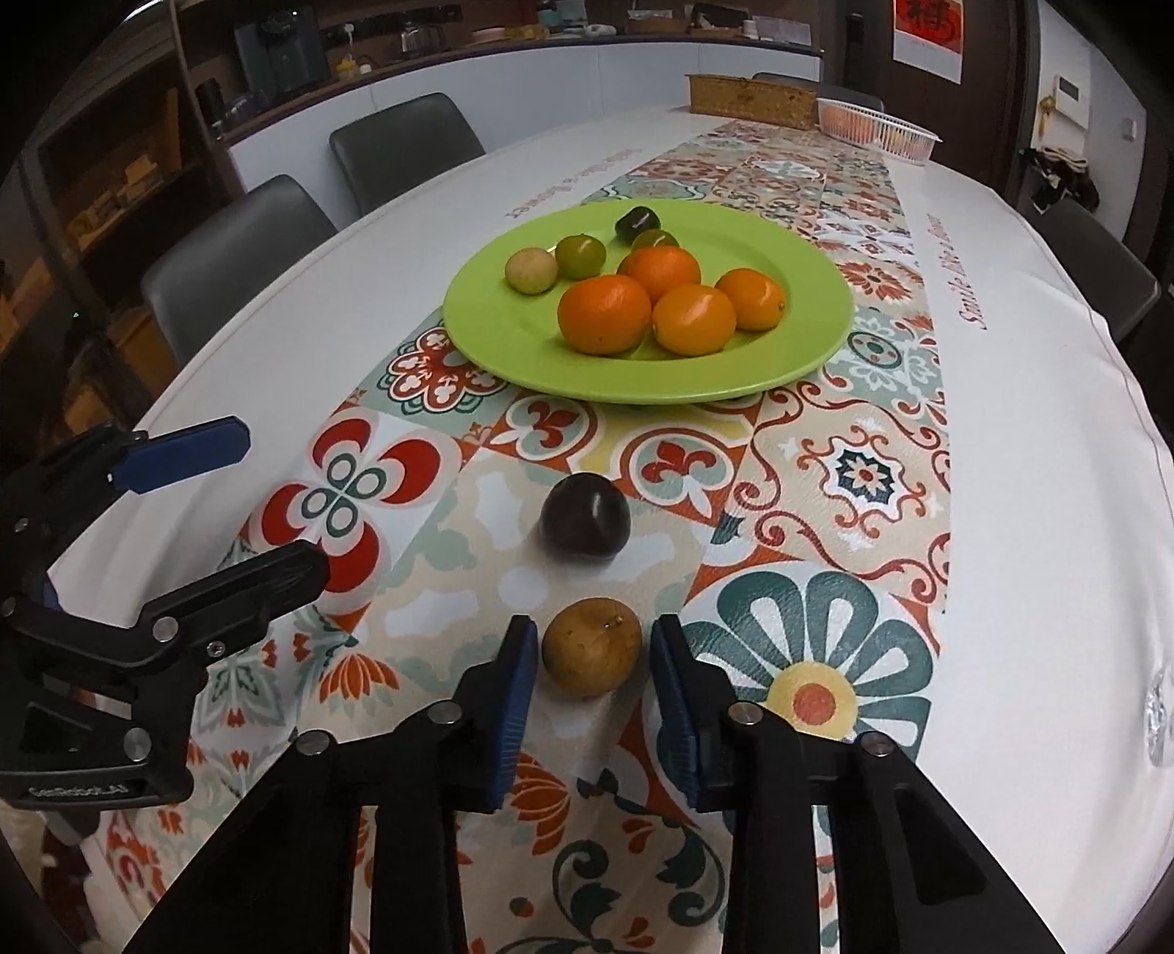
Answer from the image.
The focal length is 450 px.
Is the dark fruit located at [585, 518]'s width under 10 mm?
No.
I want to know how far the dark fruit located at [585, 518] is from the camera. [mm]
136
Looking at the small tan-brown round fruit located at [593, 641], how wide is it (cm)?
2.8
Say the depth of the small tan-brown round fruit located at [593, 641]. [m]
0.111
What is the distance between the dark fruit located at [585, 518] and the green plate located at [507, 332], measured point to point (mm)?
117
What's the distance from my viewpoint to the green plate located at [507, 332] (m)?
0.204
